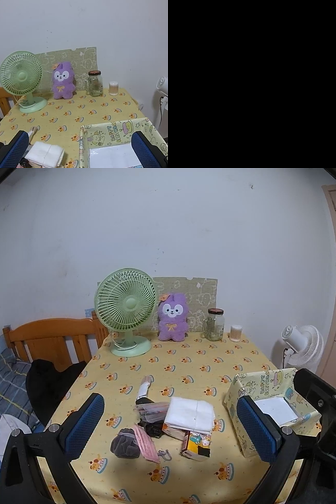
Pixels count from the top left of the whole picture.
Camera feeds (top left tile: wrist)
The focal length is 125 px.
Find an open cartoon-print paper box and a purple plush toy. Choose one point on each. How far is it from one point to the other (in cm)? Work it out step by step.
Open cartoon-print paper box: at (117, 157), depth ≈ 30.9 cm
Purple plush toy: at (63, 80), depth ≈ 70.7 cm
Gap in the image plane ≈ 33.0 cm
Depth gap = 70.7 − 30.9 = 39.8 cm
Straight-line distance = √(gap in the image plane² + depth gap²) = √(33.0² + 39.8²) = 51.7 cm
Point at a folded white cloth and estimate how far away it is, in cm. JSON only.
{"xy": [46, 153], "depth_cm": 28.8}
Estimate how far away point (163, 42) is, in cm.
68.0
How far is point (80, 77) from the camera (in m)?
0.806
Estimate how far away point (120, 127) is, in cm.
32.3
